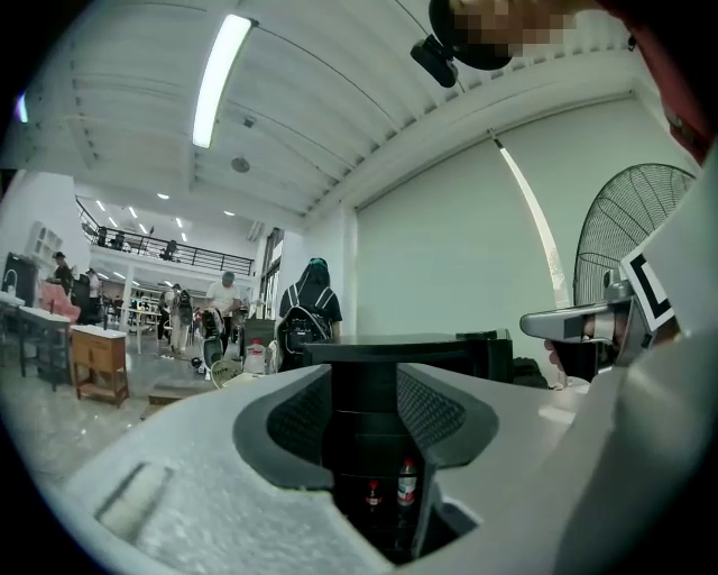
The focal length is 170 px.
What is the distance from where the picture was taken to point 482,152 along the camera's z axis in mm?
1135

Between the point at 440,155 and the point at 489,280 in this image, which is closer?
the point at 489,280

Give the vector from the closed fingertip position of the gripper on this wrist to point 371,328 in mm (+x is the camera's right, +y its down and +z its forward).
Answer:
(103, 426, 1614)

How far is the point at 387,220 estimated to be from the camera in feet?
6.061

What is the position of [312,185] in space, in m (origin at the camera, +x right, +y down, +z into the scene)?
(-0.705, -1.397, 2.212)

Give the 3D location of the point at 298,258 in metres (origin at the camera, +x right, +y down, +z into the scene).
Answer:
(-1.107, -0.420, 2.902)

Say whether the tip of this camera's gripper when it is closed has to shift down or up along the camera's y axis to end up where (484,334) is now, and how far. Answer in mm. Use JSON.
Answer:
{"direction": "down", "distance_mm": 42}

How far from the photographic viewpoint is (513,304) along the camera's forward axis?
2.990 ft

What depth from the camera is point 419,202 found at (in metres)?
1.587

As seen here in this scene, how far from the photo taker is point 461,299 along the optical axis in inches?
46.30

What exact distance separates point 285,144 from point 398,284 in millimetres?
1998

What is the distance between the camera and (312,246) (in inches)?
101.53

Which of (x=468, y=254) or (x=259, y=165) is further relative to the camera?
(x=259, y=165)

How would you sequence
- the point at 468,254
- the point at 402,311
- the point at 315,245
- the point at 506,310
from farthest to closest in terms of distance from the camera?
1. the point at 315,245
2. the point at 402,311
3. the point at 468,254
4. the point at 506,310

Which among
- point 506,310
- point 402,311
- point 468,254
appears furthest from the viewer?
point 402,311

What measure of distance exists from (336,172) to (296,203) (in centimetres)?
93.7

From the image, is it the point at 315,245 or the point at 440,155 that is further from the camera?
the point at 315,245

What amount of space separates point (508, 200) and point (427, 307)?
1083mm

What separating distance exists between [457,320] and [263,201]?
3.114m

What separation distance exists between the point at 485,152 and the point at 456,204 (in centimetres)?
63.0

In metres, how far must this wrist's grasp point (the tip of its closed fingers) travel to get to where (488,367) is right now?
0.278

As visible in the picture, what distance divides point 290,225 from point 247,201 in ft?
2.652

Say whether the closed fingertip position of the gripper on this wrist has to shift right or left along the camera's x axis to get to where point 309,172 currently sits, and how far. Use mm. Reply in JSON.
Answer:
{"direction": "left", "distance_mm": 697}

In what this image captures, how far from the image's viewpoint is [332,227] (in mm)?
2233

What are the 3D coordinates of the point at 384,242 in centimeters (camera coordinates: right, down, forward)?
(25.2, -44.4, 182.4)

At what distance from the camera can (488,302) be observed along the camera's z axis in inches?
40.78

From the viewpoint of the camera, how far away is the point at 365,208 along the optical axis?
7.097ft
